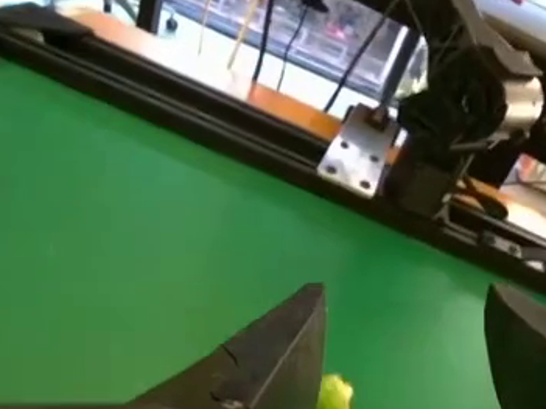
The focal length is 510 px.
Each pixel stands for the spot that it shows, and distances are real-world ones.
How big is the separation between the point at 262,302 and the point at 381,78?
2.927 metres

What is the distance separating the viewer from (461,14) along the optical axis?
356mm

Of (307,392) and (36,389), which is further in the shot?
(36,389)

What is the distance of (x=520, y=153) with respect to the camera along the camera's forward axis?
25.49 inches

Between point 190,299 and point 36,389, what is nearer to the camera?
point 36,389

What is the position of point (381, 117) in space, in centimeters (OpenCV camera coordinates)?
(11.5, -9.2, 52.3)

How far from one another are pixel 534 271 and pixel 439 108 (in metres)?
0.160

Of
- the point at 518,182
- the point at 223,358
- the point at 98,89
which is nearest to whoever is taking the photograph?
the point at 223,358

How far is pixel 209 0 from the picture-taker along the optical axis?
113.13 inches

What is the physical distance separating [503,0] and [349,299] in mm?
722

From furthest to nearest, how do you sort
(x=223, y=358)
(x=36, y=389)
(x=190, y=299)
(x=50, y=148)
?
(x=50, y=148) → (x=190, y=299) → (x=36, y=389) → (x=223, y=358)

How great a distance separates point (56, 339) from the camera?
244mm

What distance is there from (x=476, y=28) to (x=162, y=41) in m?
0.347

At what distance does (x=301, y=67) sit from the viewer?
2.994m

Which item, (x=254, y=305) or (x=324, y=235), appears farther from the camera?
(x=324, y=235)

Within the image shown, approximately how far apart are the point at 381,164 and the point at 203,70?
0.695 feet

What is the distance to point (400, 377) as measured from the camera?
0.278 meters

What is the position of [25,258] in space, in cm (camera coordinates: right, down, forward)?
(-12.3, 2.8, 27.9)

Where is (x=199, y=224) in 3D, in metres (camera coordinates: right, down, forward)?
(-0.045, 0.013, 0.340)

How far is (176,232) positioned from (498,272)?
25.8 cm

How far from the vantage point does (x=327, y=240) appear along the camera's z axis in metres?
0.367

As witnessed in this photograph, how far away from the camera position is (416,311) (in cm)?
32.9

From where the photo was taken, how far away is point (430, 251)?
0.395 metres
